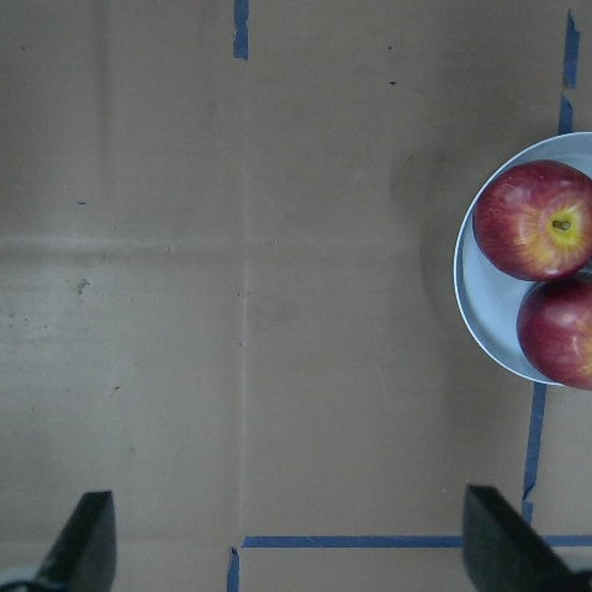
For horizontal centring in the photo, must the apple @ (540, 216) travel left or right?
=> left
Looking at this image, would you say the gripper sits to the right of the plate @ (489, 295)?
=> no
Would the gripper's fingertips be short of the plate @ (489, 295) after a 470 millimeters push forward?
=> no
